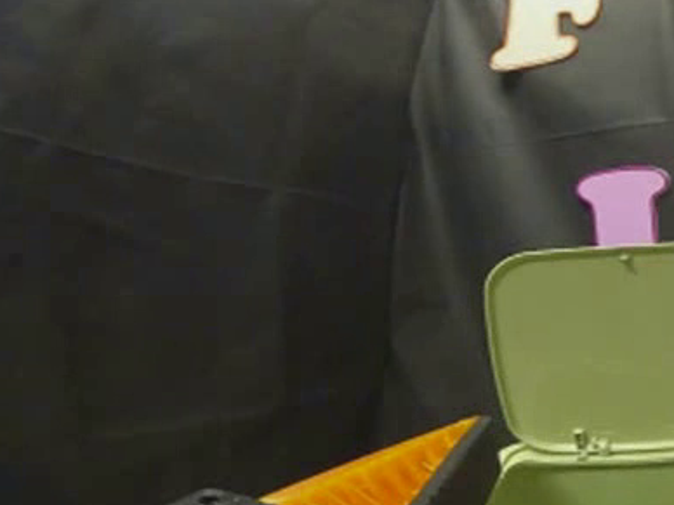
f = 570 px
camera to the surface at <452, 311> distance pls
About 0.926 meters.

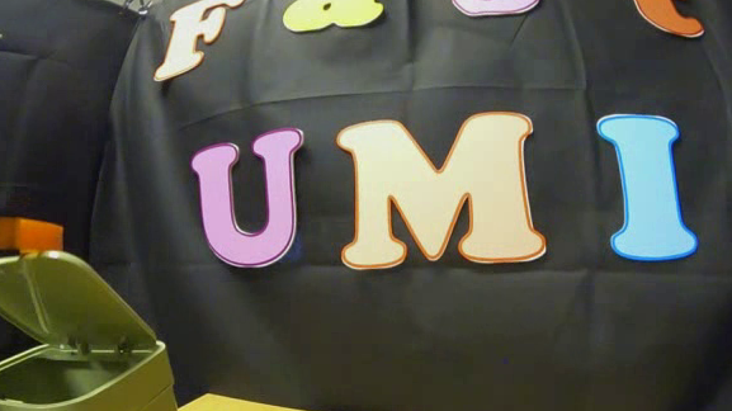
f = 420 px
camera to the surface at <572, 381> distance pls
About 0.591 meters.

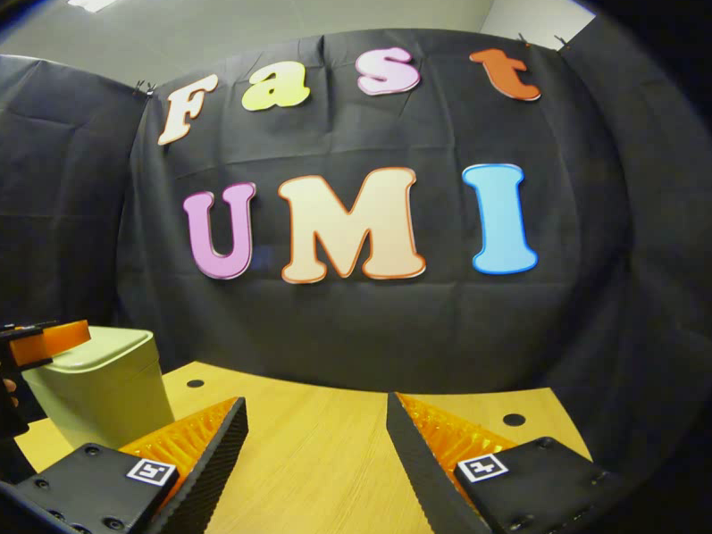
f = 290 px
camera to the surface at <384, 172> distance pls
About 0.666 meters.

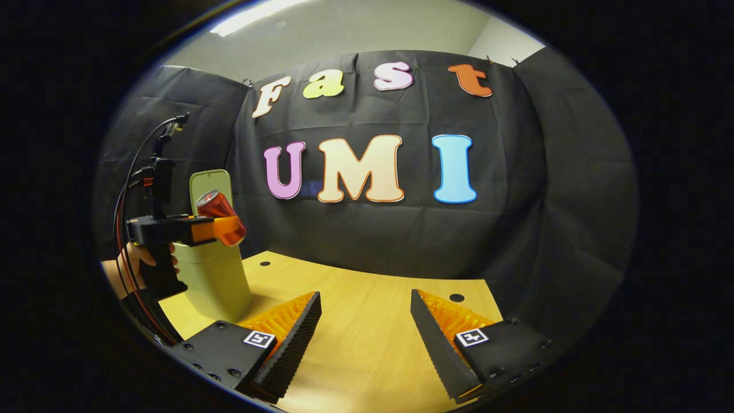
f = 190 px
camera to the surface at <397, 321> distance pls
About 0.450 meters.

